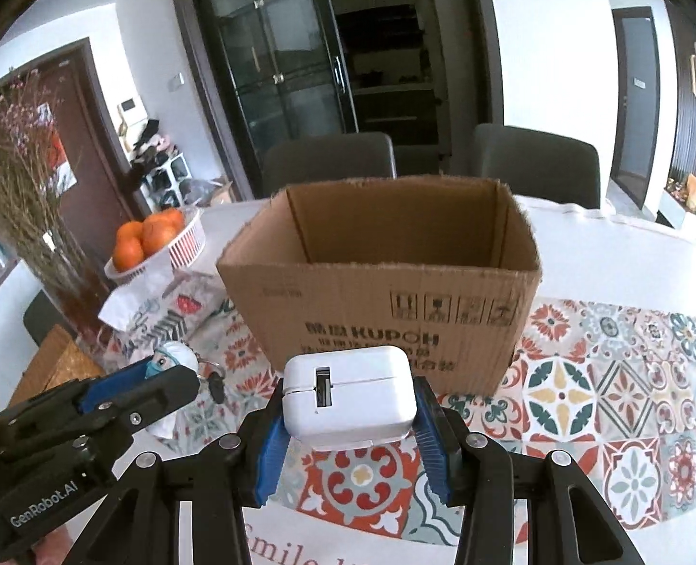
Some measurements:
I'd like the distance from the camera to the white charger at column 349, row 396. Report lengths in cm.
8.6 centimeters.

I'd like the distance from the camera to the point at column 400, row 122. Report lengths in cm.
288.8 centimeters.

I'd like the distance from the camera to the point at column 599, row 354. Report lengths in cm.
23.9 centimeters.

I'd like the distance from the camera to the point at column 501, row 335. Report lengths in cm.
18.2 centimeters.

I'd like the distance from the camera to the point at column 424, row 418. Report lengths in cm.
8.3 centimeters.

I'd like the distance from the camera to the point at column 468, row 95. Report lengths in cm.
119.5 centimeters.

